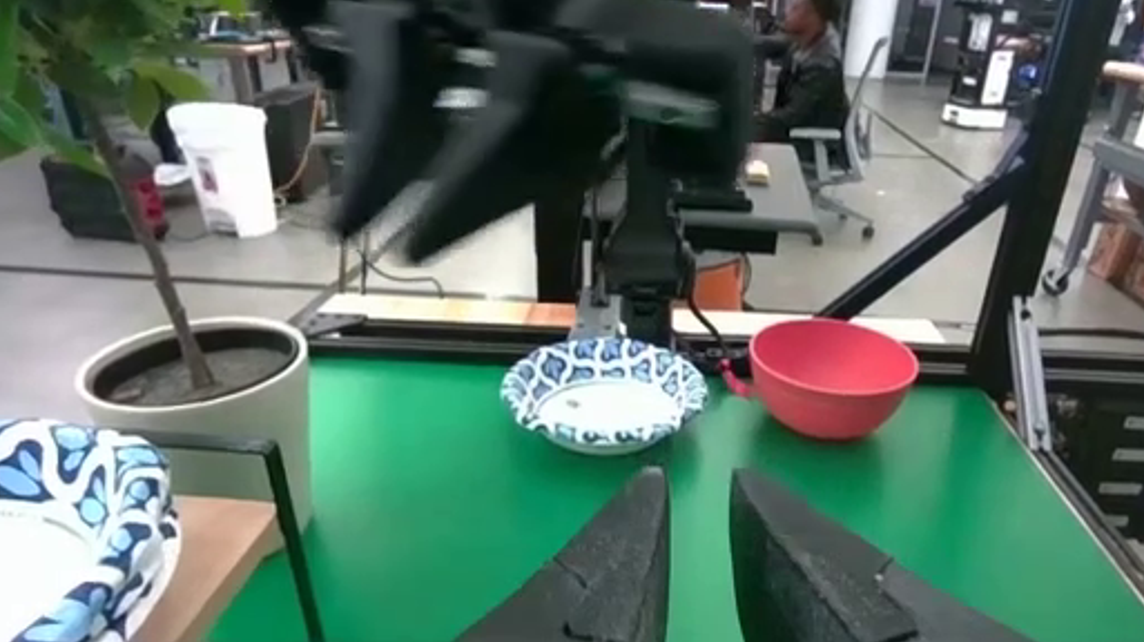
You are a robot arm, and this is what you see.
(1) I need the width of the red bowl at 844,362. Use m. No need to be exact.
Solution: 0.15 m
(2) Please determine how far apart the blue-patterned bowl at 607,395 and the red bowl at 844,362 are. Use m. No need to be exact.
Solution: 0.24 m
